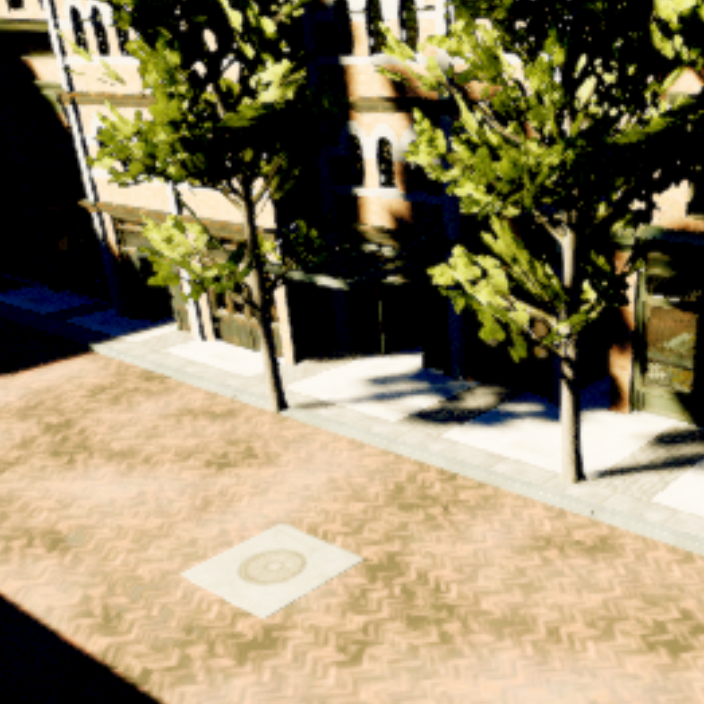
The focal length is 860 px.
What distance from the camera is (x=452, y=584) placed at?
42.1ft

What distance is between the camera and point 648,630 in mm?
11137

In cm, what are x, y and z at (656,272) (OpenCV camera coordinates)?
(623, -156, 1712)

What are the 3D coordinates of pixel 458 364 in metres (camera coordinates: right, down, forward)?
(2.66, 0.39, 20.86)

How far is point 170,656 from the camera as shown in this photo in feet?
39.1

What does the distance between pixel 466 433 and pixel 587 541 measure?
188 inches

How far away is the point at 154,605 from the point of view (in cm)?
1321

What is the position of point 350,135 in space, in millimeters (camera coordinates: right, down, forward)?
(210, -4860, 21817)

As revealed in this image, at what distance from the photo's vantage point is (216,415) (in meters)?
20.5

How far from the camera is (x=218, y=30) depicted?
16793 mm

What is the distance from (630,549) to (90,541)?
9.13 meters

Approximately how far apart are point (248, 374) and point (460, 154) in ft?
32.4

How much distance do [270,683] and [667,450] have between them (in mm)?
9351

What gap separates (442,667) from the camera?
10.9 m

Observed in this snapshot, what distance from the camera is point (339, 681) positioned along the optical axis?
11.0m

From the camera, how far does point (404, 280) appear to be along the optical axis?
2192 centimetres

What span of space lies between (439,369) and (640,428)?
5.97 meters
